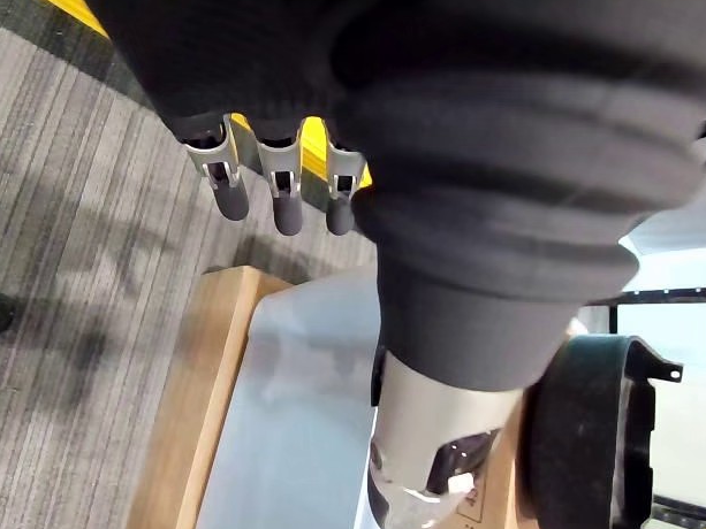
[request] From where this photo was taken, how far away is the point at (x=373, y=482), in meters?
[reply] Approx. 0.111 m
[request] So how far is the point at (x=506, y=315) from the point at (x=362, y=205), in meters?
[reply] Approx. 0.039 m
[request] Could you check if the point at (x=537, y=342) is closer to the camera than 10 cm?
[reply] Yes
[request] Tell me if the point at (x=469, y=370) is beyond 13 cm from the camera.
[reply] No
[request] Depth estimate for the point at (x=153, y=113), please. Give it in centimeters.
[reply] Approx. 60.3 cm
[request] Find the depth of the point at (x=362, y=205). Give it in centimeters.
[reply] Approx. 7.9 cm
